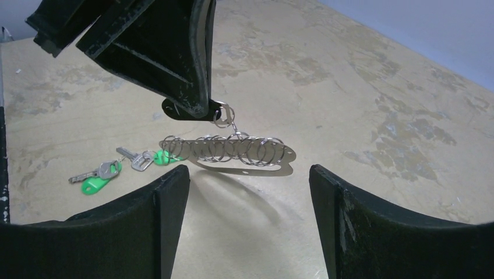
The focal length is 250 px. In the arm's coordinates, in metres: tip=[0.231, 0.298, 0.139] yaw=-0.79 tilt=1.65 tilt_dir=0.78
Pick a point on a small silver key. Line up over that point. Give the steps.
Small silver key: pixel (141, 161)
Where the gripper would land: (245, 251)
Offset right in the image ~ -0.128 m
Offset up in the image ~ 0.103 m
Image right, in the arm's axes = (cos(yaw), sin(yaw)) = (cos(-0.79), sin(-0.79)) = (0.704, -0.710)
Image up, in the arm's axes = (-sin(yaw), cos(yaw)) = (0.710, 0.704)
Move = offset right * image right + offset up * image up = -0.128 * (0.704, -0.710) + 0.103 * (0.710, 0.704) = (-0.017, 0.163) m
New position = tip + move = (0.231, 0.298) + (-0.017, 0.163) = (0.214, 0.461) m
Distance to move = sqrt((-0.017)**2 + 0.163**2) = 0.164 m
Already lined up (within 0.02 m)? 0.164 >= 0.02, so no
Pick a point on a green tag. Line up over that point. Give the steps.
Green tag: pixel (93, 184)
Where the gripper would land: (245, 251)
Offset right in the image ~ -0.172 m
Offset up in the image ~ 0.069 m
Image right, in the arm's axes = (cos(yaw), sin(yaw)) = (cos(-0.79), sin(-0.79)) = (0.704, -0.710)
Image up, in the arm's axes = (-sin(yaw), cos(yaw)) = (0.710, 0.704)
Move = offset right * image right + offset up * image up = -0.172 * (0.704, -0.710) + 0.069 * (0.710, 0.704) = (-0.072, 0.171) m
New position = tip + move = (0.231, 0.298) + (-0.072, 0.171) = (0.159, 0.469) m
Distance to move = sqrt((-0.072)**2 + 0.171**2) = 0.186 m
Already lined up (within 0.02 m)? 0.186 >= 0.02, so no
